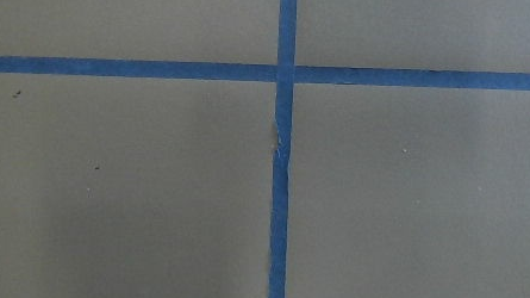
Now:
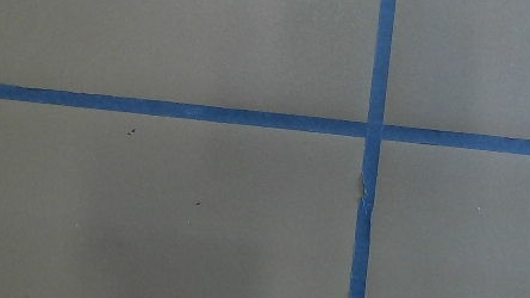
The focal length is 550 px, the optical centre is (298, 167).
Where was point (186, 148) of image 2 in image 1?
[79, 107]
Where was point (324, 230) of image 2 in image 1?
[238, 187]
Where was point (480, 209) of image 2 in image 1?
[406, 151]
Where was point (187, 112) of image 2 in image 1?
[77, 68]
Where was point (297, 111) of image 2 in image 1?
[199, 58]
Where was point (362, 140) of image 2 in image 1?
[273, 84]
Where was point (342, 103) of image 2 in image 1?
[248, 45]
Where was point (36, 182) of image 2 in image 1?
out of view
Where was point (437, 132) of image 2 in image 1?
[355, 70]
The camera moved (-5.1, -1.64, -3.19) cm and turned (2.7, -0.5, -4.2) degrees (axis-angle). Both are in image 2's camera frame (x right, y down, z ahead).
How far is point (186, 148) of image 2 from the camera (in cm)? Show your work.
Same point in image 1: (79, 107)
Lens distortion: small
Without the rotation = (79, 107) rotated by (-2.7, 0.5, 4.2) degrees = (90, 118)
Parallax in x = 90 - 186 = -96 px
Pixels from centre = 90 - 298 = -208 px
Depth = (focal length * move right - pixels from centre * move ahead) / parallax = (550 * (-5.1) - (-208) * (-3.19)) / (-96) = (-2805 - 663.52) / (-96) = -3468.52 / (-96) = 36.1 cm
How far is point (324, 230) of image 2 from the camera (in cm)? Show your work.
Same point in image 1: (238, 187)
Lens distortion: small
Without the rotation = (238, 187) rotated by (-2.7, 0.5, 4.2) degrees = (240, 209)
Parallax in x = 240 - 324 = -84 px
Pixels from centre = 240 - 298 = -58 px
Depth = (focal length * move right - pixels from centre * move ahead) / parallax = (550 * (-5.1) - (-58) * (-3.19)) / (-84) = (-2805 - 185.02) / (-84) = -2990.02 / (-84) = 35.6 cm
